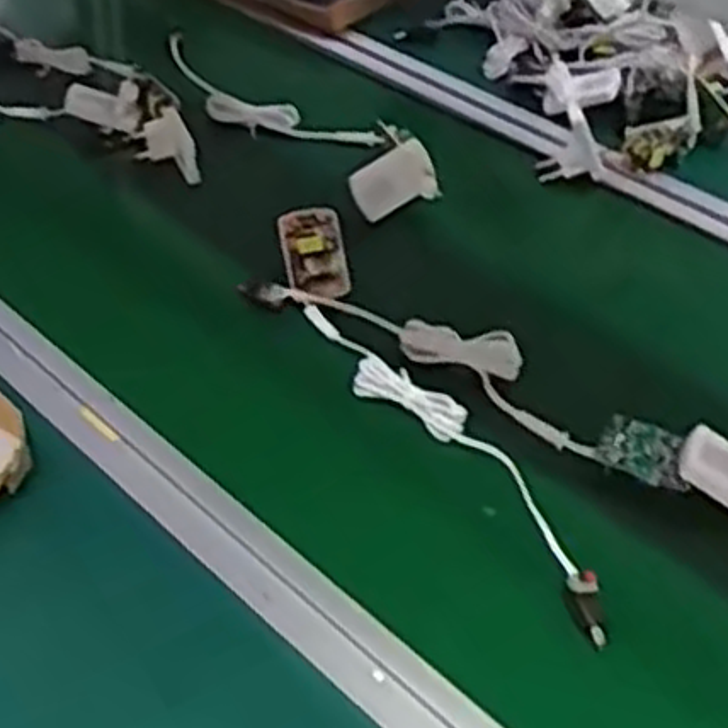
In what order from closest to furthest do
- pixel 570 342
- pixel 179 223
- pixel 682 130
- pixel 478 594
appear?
1. pixel 478 594
2. pixel 570 342
3. pixel 682 130
4. pixel 179 223

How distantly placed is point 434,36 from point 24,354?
0.53 meters

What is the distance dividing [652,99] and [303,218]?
34.2cm

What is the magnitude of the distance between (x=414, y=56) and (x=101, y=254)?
13.09 inches

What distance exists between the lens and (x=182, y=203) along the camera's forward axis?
37.79 inches

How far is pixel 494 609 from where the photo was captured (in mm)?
603

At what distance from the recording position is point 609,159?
0.89m

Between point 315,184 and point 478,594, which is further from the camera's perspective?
point 315,184

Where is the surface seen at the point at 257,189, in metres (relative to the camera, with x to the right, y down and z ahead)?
(-0.090, -0.147, 0.976)

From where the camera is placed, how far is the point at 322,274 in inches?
30.67

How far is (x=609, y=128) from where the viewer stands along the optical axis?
3.093ft

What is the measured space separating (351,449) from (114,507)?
0.491ft

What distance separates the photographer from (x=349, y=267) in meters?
0.79

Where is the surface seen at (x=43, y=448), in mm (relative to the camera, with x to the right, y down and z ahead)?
(-181, 48, 649)

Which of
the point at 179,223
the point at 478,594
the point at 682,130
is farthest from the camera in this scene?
the point at 179,223

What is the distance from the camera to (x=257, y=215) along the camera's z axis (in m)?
0.99

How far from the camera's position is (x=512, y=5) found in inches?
41.24

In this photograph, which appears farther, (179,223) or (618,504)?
(179,223)

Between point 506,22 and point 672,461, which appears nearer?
point 672,461

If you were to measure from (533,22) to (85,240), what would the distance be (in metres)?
0.44

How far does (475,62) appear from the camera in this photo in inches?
40.67

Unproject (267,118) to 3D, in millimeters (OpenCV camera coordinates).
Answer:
(-79, -203, 954)

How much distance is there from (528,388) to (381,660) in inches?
8.45
